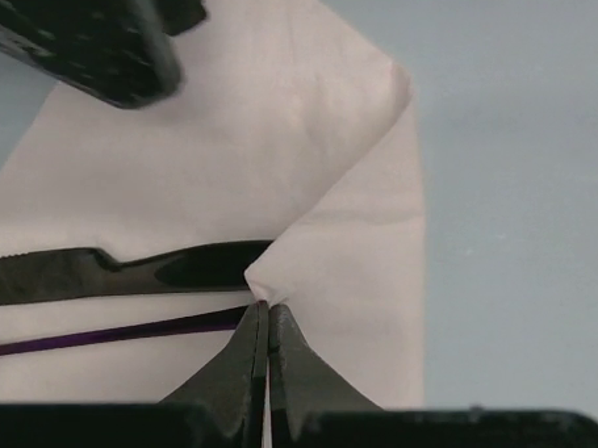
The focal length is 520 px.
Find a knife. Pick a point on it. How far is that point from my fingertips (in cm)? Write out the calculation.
Where the fingertips would meet: at (267, 318), depth ≈ 14.9 cm
Knife: at (80, 272), depth ≈ 19.2 cm
Forward = object depth − fingertip depth = 19.2 − 14.9 = 4.3 cm
Right of the fingertips ≈ -7.1 cm
Down from the fingertips ≈ -1.2 cm
Distance = √(forward² + right² + down²) = √(4.3² + (-7.1)² + (-1.2)²) = 8.4 cm
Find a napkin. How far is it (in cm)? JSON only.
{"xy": [285, 142], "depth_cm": 17.8}
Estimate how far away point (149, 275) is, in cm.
18.6
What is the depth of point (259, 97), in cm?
17.9
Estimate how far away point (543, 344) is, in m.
0.17
